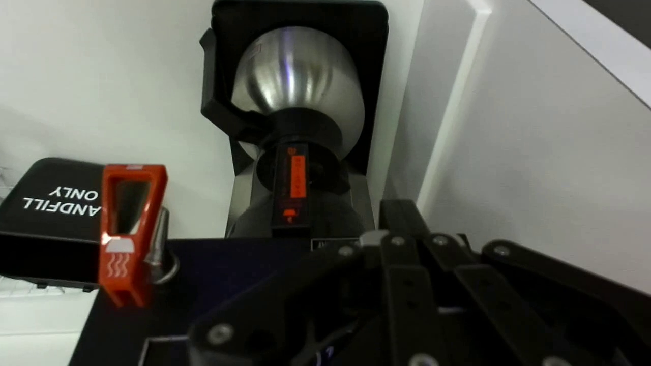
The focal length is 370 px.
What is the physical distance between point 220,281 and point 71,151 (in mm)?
549

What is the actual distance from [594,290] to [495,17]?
0.29 meters

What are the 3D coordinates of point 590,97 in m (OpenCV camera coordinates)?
(0.158, -0.053, 0.226)

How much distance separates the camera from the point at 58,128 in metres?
0.57

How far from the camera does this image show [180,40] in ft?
1.58

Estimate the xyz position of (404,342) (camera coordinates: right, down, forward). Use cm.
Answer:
(1.5, 3.2, 7.4)

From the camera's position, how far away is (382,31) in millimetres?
470

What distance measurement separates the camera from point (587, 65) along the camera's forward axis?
226 millimetres

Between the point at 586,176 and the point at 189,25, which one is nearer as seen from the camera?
the point at 586,176

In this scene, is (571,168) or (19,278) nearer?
(571,168)

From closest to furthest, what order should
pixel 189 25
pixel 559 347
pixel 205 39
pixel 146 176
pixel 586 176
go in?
pixel 559 347 < pixel 146 176 < pixel 586 176 < pixel 205 39 < pixel 189 25

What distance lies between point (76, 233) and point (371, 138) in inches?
17.54

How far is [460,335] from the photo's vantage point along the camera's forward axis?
87 mm

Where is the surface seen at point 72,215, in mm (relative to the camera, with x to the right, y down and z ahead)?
(-363, 45, 529)

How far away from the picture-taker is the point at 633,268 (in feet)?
0.68

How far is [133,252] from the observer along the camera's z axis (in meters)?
0.16

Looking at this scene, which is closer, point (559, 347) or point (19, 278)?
point (559, 347)

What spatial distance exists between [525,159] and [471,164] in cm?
8.7

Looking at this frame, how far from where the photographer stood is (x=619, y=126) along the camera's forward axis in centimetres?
20.8

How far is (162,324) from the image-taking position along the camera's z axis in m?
0.18

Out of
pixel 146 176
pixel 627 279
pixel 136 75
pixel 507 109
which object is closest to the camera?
pixel 146 176

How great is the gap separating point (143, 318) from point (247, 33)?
383mm

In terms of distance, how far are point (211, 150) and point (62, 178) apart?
22.5 centimetres
